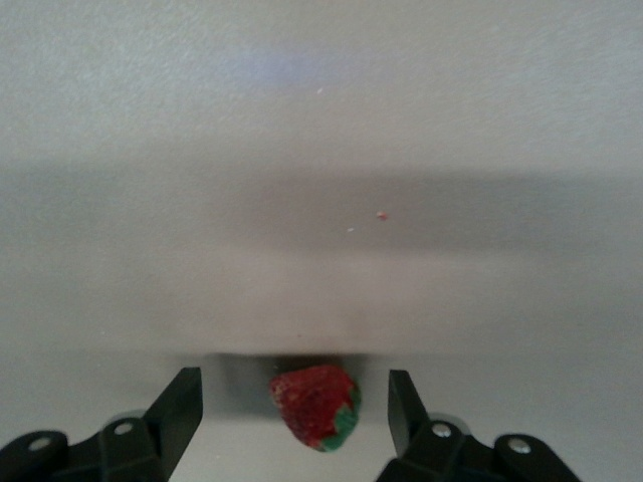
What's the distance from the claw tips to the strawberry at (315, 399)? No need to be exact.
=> 2 centimeters
